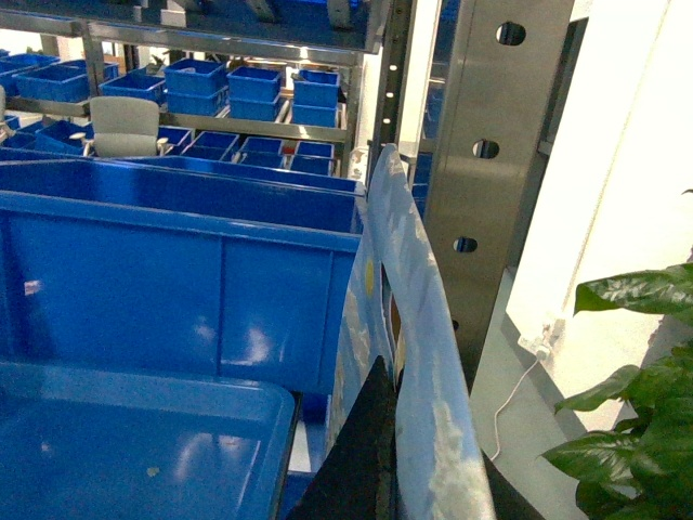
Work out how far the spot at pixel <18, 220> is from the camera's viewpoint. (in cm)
The spot at pixel <18, 220> is at a depth of 36.9 centimetres.
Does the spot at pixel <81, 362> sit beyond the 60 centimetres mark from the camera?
No
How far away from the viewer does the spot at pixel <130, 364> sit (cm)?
The spot at pixel <130, 364> appears at a camera distance of 41.4 centimetres.
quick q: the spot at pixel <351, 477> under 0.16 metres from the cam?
Yes
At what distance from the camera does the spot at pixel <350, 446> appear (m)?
The camera is separated from the spot at pixel <350, 446> by 0.069 metres.
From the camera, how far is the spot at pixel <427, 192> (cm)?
The distance from the camera to the spot at pixel <427, 192> is 21.5 centimetres.
